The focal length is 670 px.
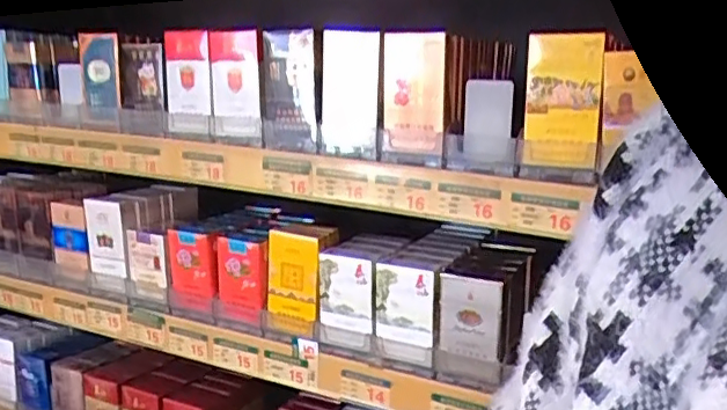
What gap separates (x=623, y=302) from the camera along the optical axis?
0.740 ft

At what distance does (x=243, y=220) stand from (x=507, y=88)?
1.148 feet

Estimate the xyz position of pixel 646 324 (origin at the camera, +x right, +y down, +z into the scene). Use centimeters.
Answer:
(9.4, 4.0, 22.1)

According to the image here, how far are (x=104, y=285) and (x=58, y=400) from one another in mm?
179

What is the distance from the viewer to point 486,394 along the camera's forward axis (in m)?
0.566

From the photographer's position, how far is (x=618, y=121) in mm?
489

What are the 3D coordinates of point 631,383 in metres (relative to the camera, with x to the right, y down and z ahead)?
(0.089, 0.059, 0.221)

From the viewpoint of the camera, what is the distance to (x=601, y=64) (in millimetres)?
491

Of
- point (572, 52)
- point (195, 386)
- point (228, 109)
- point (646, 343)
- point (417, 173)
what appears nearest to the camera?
point (646, 343)

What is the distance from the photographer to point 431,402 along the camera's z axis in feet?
1.916

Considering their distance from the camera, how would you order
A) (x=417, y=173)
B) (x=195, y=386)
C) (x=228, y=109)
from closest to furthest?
(x=417, y=173) < (x=228, y=109) < (x=195, y=386)

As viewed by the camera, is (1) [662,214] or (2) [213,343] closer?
(1) [662,214]

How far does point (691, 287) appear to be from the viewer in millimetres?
219

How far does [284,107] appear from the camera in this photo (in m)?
0.608

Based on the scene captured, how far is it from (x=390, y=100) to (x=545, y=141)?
0.431ft

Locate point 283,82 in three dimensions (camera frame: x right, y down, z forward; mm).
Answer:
(-73, -111, 607)

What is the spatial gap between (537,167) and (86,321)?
540 mm

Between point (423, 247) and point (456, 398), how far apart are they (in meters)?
0.153

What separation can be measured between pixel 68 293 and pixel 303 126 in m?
0.383

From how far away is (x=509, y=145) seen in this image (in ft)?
1.746

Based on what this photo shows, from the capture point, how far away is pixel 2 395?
875 mm

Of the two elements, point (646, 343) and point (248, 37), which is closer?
point (646, 343)

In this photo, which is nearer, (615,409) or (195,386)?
(615,409)
